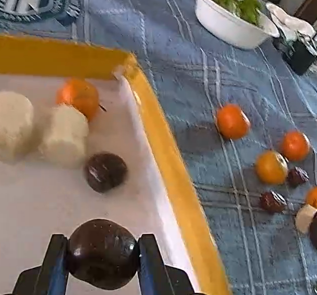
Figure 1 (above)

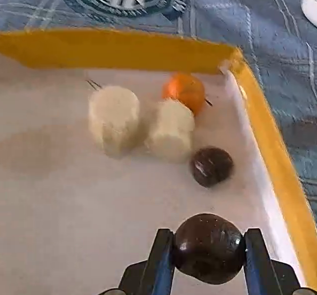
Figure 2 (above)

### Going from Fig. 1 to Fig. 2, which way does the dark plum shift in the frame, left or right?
right

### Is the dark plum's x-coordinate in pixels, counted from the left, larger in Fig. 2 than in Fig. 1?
yes

